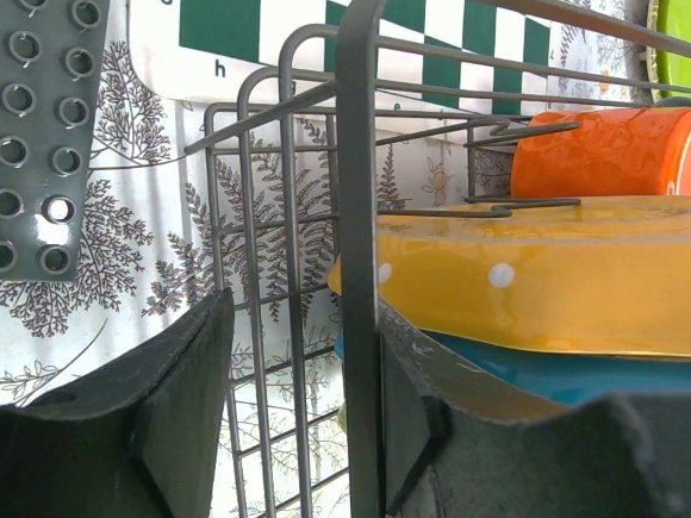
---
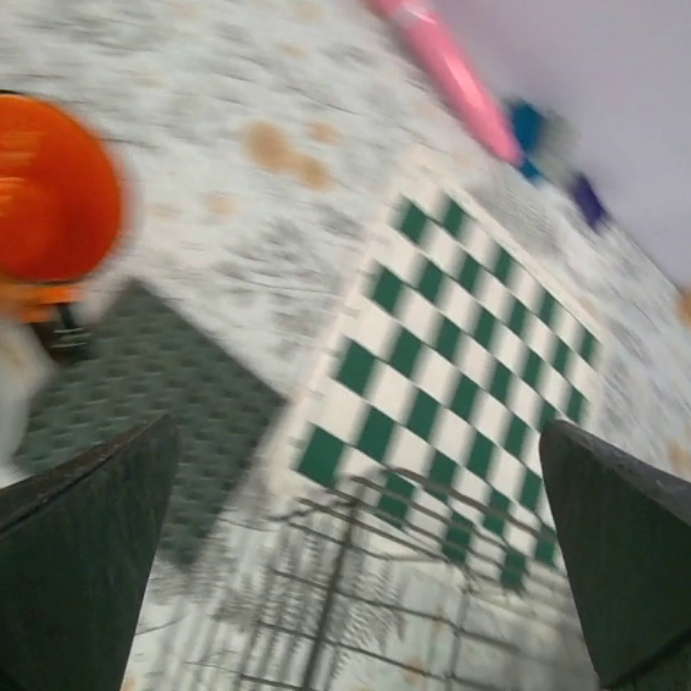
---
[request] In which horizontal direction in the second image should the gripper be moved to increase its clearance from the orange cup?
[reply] right
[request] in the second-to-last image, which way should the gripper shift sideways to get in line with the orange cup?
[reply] right
